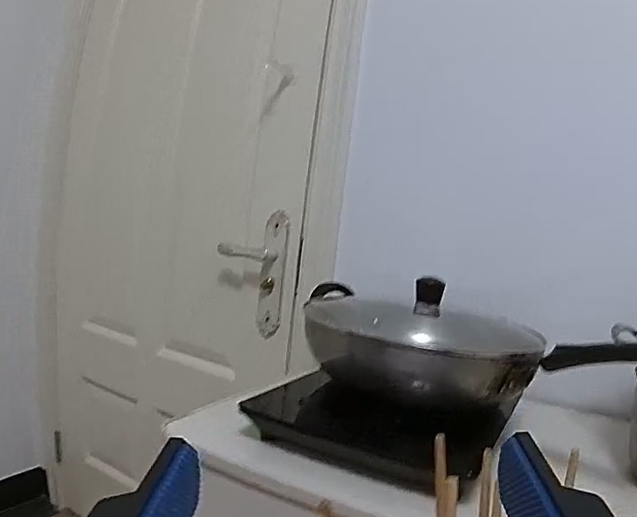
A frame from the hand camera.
**Question:** What's the range from the camera to point column 182, row 20?
(A) 123.0 centimeters
(B) 274.0 centimeters
(C) 183.6 centimeters
**Answer:** A

**Question:** Of point column 329, row 43 and point column 48, row 464, which one is farther from the camera?
(A) point column 48, row 464
(B) point column 329, row 43
**Answer:** A

**Question:** How much distance separates the camera from point column 22, row 258?
(A) 146.1 centimeters
(B) 500.0 centimeters
(C) 220.1 centimeters
(D) 331.8 centimeters
**Answer:** A

**Question:** What is the distance between the camera and point column 290, row 347?
(A) 108.0 centimeters
(B) 160.8 centimeters
**Answer:** A

**Question:** From where this photo was taken, how far away is point column 328, row 171?
(A) 147.8 centimeters
(B) 50.2 centimeters
(C) 103.1 centimeters
(D) 71.9 centimeters
**Answer:** C

**Question:** How distant is point column 22, row 258 from point column 329, row 43?
(A) 206.5 centimeters
(B) 109.5 centimeters
(C) 30.8 centimeters
(D) 58.0 centimeters
**Answer:** B

